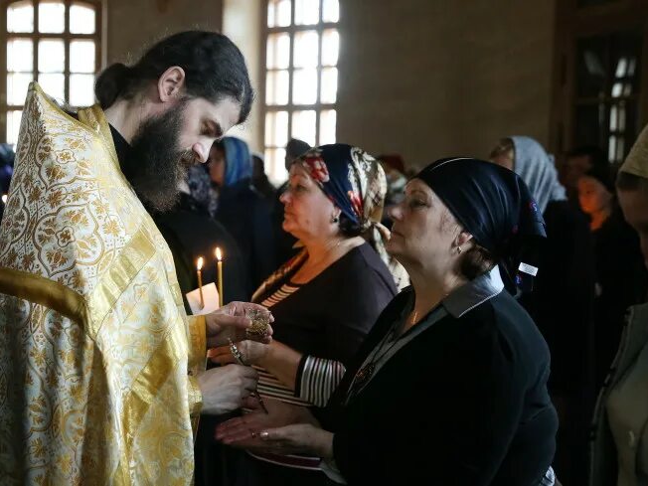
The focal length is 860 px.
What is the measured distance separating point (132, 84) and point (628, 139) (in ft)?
18.9

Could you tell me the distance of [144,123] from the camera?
7.35ft

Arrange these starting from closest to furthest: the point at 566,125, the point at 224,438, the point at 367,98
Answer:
1. the point at 224,438
2. the point at 566,125
3. the point at 367,98

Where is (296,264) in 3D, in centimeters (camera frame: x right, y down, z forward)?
(-11, 9, 339)

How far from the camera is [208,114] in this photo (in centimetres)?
231

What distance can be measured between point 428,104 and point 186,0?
426cm

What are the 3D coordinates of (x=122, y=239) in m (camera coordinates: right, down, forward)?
(-0.45, -0.01, 1.93)

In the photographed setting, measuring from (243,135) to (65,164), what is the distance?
9988 mm

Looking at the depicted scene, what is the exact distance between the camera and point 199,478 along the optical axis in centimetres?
354

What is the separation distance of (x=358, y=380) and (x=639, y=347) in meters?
0.78

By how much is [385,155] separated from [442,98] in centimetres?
94

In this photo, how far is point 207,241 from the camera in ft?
12.4

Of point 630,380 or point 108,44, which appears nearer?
point 630,380

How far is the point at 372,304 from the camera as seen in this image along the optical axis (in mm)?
2986

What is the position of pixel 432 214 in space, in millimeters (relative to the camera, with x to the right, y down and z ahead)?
(294, -78, 2358)

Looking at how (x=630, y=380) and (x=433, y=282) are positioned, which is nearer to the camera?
(x=630, y=380)

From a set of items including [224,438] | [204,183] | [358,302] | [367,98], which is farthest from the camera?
[367,98]

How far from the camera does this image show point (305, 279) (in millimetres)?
3205

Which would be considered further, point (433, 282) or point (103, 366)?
point (433, 282)

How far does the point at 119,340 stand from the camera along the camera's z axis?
1.88m

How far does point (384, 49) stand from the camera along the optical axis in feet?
35.4

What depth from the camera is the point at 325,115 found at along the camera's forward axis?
12027 mm

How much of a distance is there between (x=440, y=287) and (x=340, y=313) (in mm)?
647
